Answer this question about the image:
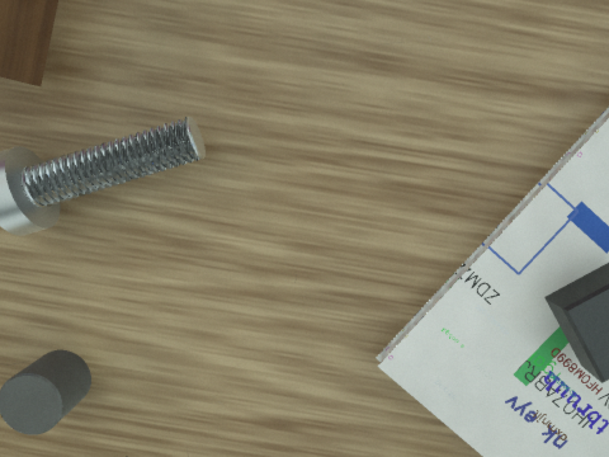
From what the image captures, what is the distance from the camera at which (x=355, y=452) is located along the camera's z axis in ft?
0.91

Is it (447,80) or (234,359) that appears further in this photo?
(234,359)

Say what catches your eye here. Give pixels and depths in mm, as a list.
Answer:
- cylinder (45, 392): 246 mm
- bolt (43, 184): 238 mm
- book (555, 236): 245 mm

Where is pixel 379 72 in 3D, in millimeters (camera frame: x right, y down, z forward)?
(35, -72, 252)

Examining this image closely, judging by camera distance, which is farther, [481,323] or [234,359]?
[234,359]

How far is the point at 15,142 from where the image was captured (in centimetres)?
26.5

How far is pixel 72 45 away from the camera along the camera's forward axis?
0.845 ft

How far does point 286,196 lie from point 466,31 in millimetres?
113

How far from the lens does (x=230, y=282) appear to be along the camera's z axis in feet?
0.88

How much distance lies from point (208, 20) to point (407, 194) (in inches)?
4.84

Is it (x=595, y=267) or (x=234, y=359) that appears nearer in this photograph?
(x=595, y=267)

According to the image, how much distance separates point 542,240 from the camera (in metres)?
0.25

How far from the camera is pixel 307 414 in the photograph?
27.5 centimetres

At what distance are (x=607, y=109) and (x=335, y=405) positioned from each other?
0.631 feet

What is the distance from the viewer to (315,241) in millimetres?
263

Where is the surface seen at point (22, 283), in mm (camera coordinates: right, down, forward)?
(-139, 27, 273)

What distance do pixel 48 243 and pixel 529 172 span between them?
0.23 metres

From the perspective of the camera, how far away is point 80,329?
10.83 inches
